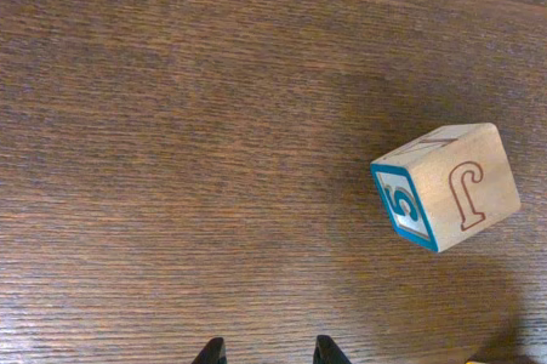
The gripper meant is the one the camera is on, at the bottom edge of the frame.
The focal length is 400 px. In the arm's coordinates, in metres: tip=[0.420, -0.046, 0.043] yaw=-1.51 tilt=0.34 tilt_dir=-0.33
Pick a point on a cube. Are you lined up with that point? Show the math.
Cube: at (444, 178)
Going straight down, the gripper lands at: (253, 289)
Error right in the picture ≈ 0.055 m
Error up in the picture ≈ 0.043 m
Picture right, in the arm's axes = (cos(yaw), sin(yaw)) = (cos(-1.51), sin(-1.51)) = (0.061, -0.998)
Picture up, in the arm's axes = (-sin(yaw), cos(yaw)) = (0.998, 0.061)
Move = error right × picture right + error up × picture up = 0.055 × (0.061, -0.998) + 0.043 × (0.998, 0.061) = (0.046, -0.052) m
Target = tip + move = (0.420, -0.046) + (0.046, -0.052) = (0.466, -0.098) m
Distance to move = √(0.046² + (-0.052)²) = 0.069 m
Lined up (within 0.02 m)? 0.069 ≥ 0.02, so no
